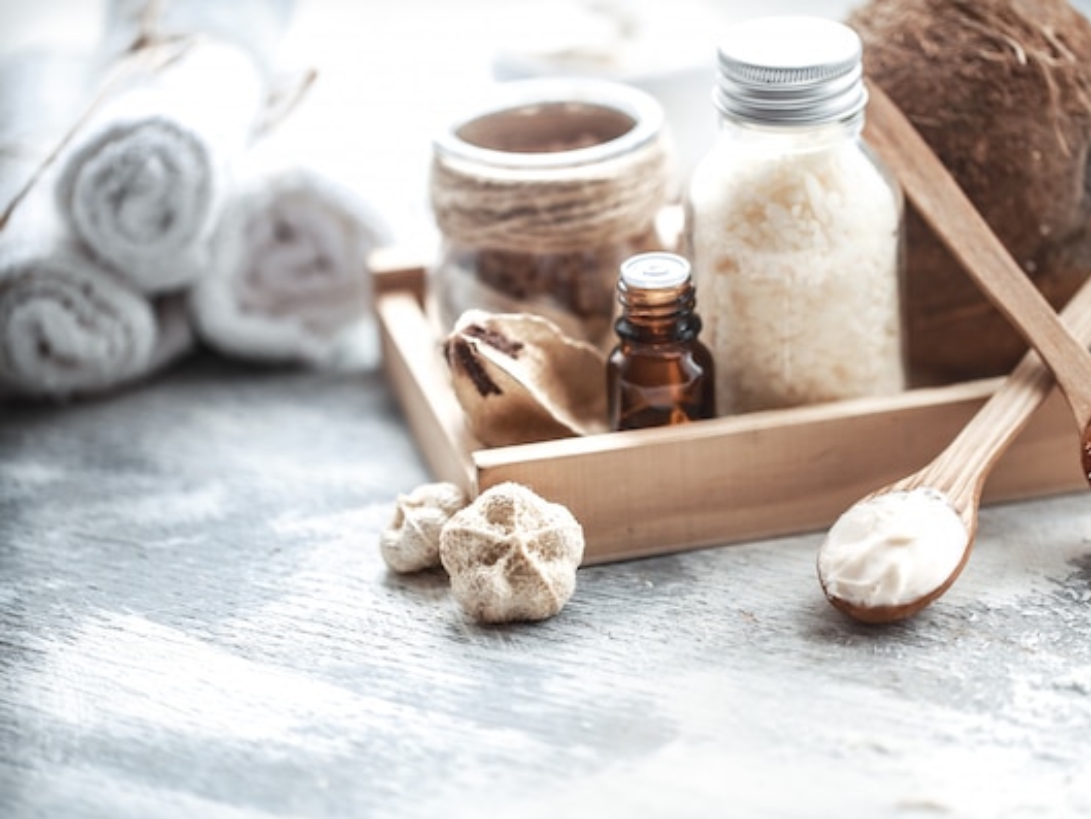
Input: How far off is the glass jar of white salt at (795,223) from the rolled white towel at (161,166)? Roughly is fine. Spell it out.
Output: Twenty-two centimetres.
Input: To pick up the glass jar with twine at (547,201), how wide is it across? Roughly is fine. Spell it out.
Output: Six centimetres.
Input: Would you mind estimating how wide the amber glass bottle at (658,347) is? Roughly is fine. Spell it out.
Output: Three centimetres.
